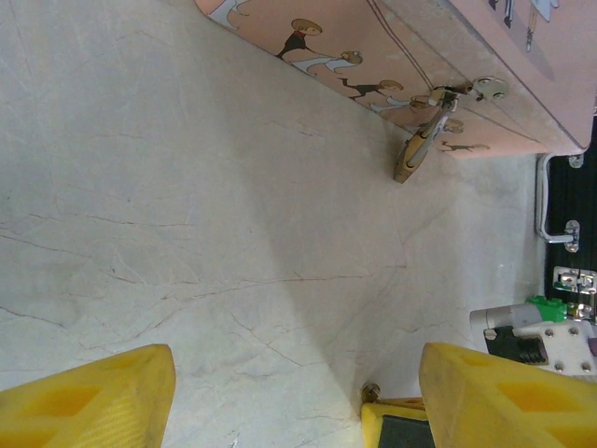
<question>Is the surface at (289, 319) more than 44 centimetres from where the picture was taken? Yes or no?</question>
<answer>no</answer>
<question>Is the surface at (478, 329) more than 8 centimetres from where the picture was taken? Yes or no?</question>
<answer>yes</answer>
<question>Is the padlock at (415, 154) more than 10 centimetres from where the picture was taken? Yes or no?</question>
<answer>yes</answer>
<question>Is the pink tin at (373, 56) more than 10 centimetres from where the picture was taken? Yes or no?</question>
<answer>yes</answer>
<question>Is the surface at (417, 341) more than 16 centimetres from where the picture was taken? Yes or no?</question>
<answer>yes</answer>
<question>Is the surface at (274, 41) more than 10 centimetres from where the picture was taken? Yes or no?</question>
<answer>yes</answer>
